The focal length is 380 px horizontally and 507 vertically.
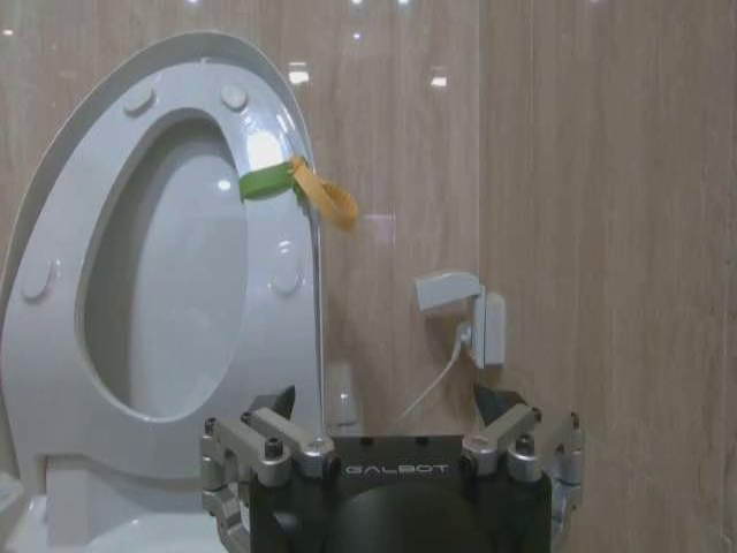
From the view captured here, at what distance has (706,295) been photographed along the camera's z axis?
269 millimetres

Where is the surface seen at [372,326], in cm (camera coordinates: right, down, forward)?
(0.0, 6.1, 67.6)

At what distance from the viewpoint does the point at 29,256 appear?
1.441 ft

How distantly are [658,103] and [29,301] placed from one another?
659mm

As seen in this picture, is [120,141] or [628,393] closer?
[628,393]

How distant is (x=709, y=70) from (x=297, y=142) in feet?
1.297

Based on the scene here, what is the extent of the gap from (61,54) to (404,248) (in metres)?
0.684

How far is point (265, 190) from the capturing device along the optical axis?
17.90 inches

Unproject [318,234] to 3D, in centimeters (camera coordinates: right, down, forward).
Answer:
(-6.4, -4.2, 44.3)

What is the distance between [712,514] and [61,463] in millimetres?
649

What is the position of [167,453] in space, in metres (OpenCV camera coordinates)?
(-0.243, 0.153, 0.437)

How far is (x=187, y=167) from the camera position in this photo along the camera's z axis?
0.517 metres

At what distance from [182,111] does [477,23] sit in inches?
20.57

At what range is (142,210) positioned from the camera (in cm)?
50.6

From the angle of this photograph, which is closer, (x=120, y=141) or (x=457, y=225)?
(x=120, y=141)

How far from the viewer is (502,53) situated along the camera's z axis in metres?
0.593

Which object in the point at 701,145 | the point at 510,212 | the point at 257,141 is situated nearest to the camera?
the point at 701,145

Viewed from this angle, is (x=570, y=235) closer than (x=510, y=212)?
Yes

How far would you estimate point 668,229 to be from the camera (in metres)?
0.302

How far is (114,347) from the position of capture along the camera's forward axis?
0.467 meters

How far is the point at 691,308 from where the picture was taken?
11.01 inches

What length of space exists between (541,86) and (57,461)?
2.310 ft

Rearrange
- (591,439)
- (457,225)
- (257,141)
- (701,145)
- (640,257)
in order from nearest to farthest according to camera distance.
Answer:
(701,145), (640,257), (591,439), (257,141), (457,225)
